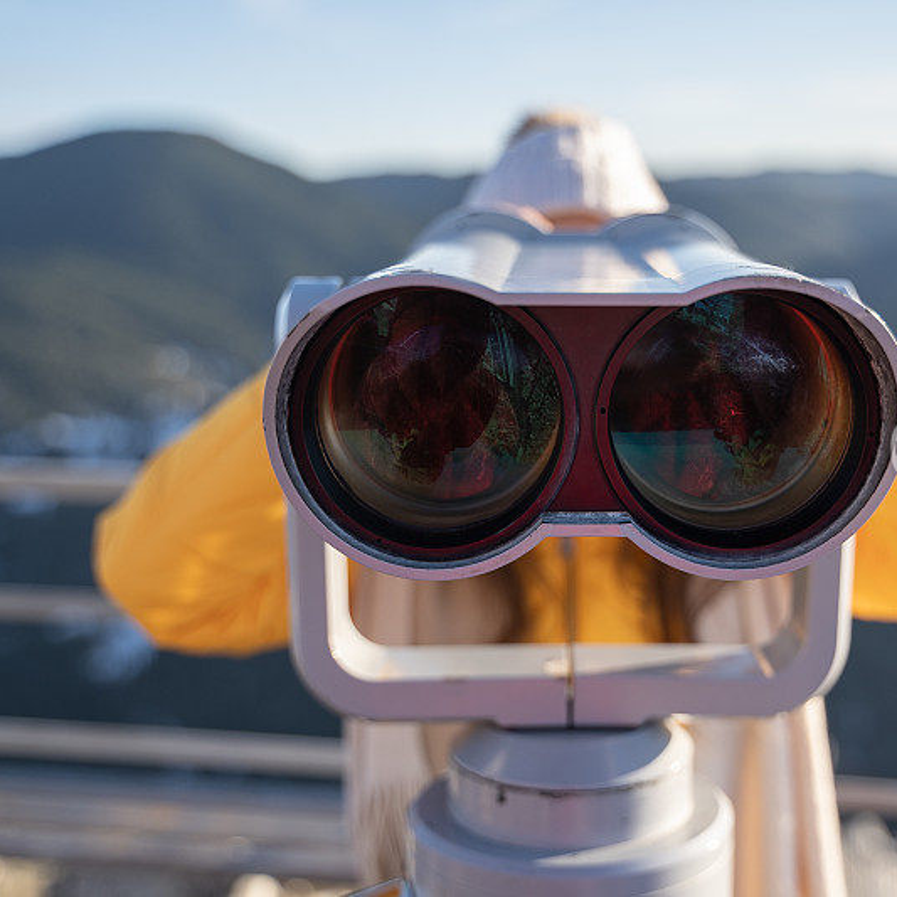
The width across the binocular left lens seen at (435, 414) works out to 4.1 in.
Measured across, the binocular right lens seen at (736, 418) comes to 4.0 in.
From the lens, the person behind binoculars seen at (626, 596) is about 33.4 in away.
